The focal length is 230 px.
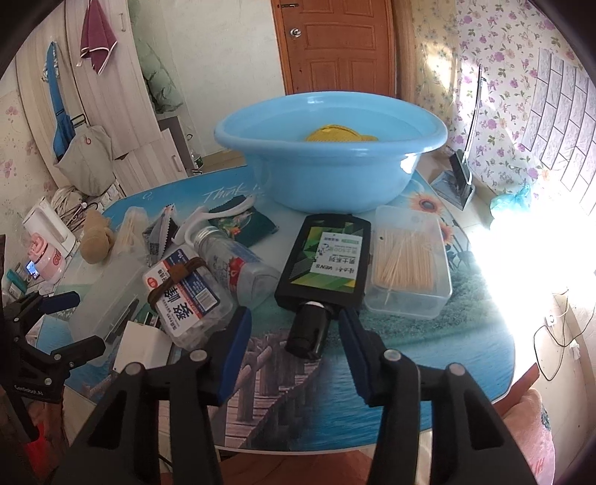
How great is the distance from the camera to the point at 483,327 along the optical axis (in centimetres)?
12.7

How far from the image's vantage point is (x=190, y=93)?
3.744ft

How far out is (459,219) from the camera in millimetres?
945

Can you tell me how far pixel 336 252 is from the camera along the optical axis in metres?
0.169

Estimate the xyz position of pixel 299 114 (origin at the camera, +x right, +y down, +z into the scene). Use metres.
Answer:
(0.007, -0.208, 0.302)

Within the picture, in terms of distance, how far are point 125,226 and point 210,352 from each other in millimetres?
266

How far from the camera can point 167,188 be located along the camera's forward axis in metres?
0.339

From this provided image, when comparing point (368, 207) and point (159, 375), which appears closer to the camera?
point (159, 375)

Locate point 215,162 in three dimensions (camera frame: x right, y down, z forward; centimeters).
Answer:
(-59.7, -67.4, 155.3)

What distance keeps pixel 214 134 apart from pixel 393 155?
16.6 centimetres

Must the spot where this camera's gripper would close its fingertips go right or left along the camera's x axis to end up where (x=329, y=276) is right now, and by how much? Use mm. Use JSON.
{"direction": "right", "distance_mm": 23}

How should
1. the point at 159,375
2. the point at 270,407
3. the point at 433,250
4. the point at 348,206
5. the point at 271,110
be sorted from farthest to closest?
the point at 271,110
the point at 348,206
the point at 433,250
the point at 270,407
the point at 159,375

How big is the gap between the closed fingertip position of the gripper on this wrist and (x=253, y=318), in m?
0.049

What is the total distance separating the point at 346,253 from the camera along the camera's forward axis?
166 mm

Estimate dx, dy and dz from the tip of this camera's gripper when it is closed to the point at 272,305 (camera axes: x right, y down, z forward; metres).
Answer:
(-0.018, 0.004, 0.041)

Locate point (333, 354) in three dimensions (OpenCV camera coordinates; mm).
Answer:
(25, 67, 139)

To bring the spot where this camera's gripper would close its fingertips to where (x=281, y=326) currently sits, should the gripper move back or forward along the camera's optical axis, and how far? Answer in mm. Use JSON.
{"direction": "forward", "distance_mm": 29}

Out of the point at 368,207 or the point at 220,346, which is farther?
the point at 368,207

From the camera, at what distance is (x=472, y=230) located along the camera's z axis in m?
0.889

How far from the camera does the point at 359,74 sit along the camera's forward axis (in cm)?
124.8

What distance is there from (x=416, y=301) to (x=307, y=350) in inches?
3.69

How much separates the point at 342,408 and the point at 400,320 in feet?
0.243

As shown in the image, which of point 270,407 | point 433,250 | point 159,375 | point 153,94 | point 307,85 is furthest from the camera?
point 307,85

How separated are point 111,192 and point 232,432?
3.548 ft

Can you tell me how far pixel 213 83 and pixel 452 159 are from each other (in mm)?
1577

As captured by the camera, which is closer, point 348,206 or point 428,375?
point 428,375

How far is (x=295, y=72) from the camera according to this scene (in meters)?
1.202
